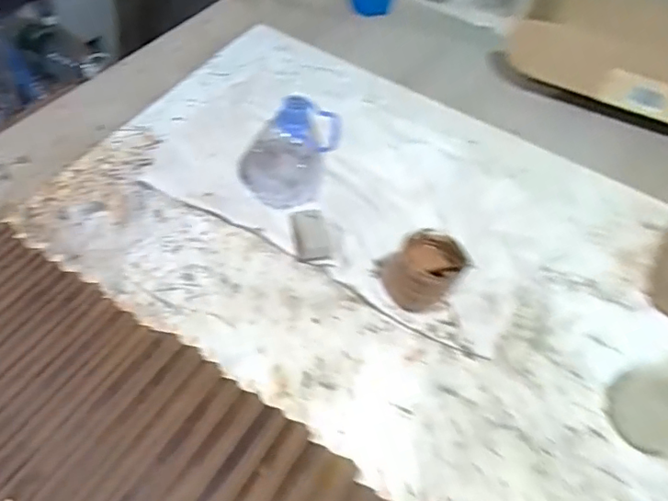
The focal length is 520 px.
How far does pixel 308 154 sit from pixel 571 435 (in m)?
0.40

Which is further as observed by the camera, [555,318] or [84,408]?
[555,318]

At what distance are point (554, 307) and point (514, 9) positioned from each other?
74.4 cm

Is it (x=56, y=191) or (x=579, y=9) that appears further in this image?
(x=579, y=9)

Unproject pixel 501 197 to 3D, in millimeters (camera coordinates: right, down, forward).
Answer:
(208, -67, 741)

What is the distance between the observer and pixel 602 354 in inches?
25.62

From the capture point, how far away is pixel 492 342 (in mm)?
610

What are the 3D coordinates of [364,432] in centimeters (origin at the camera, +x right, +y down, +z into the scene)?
(2.6, 17.6, 50.9)

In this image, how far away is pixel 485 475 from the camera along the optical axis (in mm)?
515

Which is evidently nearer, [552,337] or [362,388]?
[362,388]

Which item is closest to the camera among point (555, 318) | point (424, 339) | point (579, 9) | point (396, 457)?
point (396, 457)

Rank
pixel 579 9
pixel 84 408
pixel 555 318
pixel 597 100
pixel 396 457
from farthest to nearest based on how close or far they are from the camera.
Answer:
pixel 579 9 → pixel 597 100 → pixel 555 318 → pixel 396 457 → pixel 84 408

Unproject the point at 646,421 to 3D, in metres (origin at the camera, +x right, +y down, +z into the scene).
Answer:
(0.292, 0.166, 0.563)

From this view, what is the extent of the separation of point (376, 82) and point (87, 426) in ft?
2.36

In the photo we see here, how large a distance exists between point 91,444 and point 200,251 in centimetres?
26.6

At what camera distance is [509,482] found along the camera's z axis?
518 mm

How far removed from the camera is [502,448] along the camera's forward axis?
53.9 cm

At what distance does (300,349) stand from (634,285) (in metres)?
0.44

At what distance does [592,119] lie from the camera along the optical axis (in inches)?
37.80

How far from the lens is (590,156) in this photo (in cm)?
99.1

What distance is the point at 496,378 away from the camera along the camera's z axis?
0.59 metres

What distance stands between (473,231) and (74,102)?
0.57m

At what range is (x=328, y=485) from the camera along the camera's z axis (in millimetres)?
422
